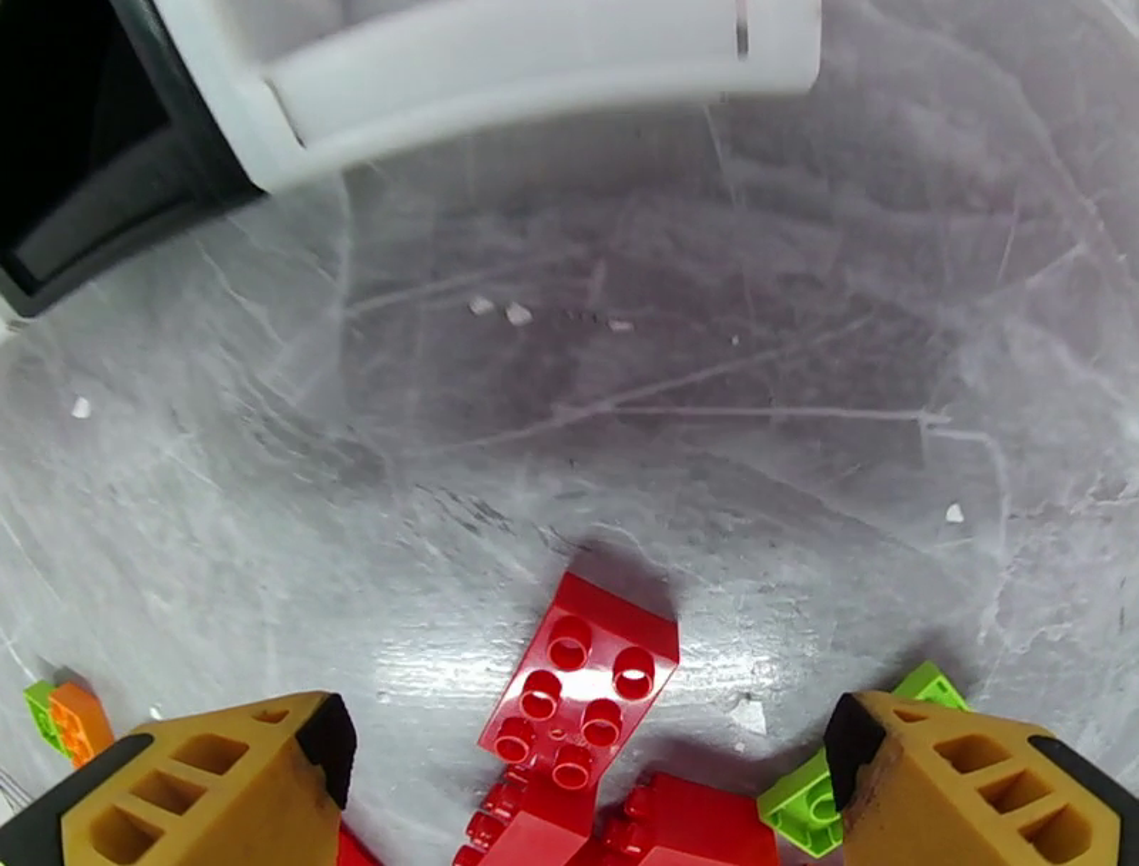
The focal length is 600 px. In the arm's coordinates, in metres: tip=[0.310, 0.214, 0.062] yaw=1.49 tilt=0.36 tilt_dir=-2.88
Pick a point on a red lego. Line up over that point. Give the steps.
Red lego: at (580, 681)
Spot straight below the gripper: (616, 637)
Offset right in the image ≈ -0.008 m
Offset up in the image ≈ -0.013 m
Image right, in the arm's axes = (cos(yaw), sin(yaw)) = (cos(1.49), sin(1.49)) = (0.081, 0.997)
Image up, in the arm's axes = (-sin(yaw), cos(yaw)) = (-0.997, 0.081)
Move = offset right × image right + offset up × image up = -0.008 × (0.081, 0.997) + (-0.013) × (-0.997, 0.081) = (0.012, -0.009) m
Goal = tip + move = (0.310, 0.214) + (0.012, -0.009) = (0.322, 0.205) m
Length of the move = √(0.012² + (-0.009)²) = 0.015 m
Lined up before moving (within 0.02 m)? 0.015 < 0.02, so yes
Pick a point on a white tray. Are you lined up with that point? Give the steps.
White tray: at (497, 64)
Spot straight below the gripper: (616, 637)
Offset right in the image ≈ -0.019 m
Offset up in the image ≈ 0.115 m
Image right, in the arm's axes = (cos(yaw), sin(yaw)) = (cos(1.49), sin(1.49)) = (0.081, 0.997)
Image up, in the arm's axes = (-sin(yaw), cos(yaw)) = (-0.997, 0.081)
Move = offset right × image right + offset up × image up = -0.019 × (0.081, 0.997) + 0.115 × (-0.997, 0.081) = (-0.116, -0.010) m
Goal = tip + move = (0.310, 0.214) + (-0.116, -0.010) = (0.194, 0.204) m
Length of the move = √((-0.116)² + (-0.010)²) = 0.116 m
Lined up (within 0.02 m)? 0.116 ≥ 0.02, so no
